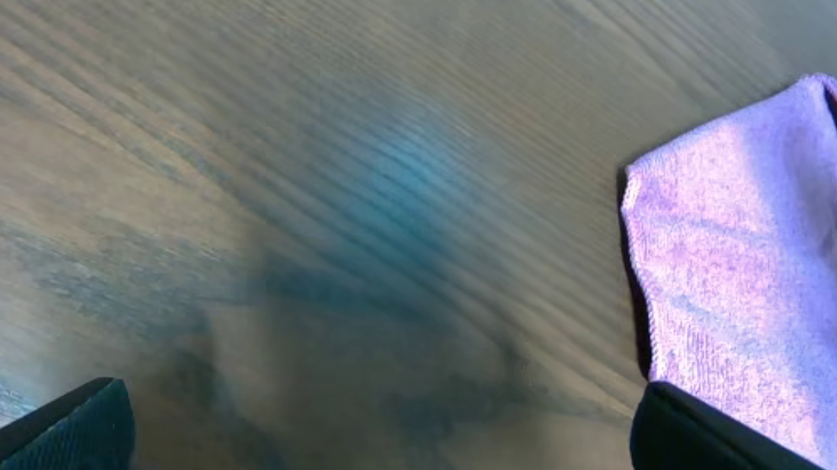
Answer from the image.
To line the gripper up with the cloth at [768, 202], it needs to move 0.204 m to the right.
Measured along the approach axis, the fingertips are short of the cloth at [768, 202] by 0.187 m.
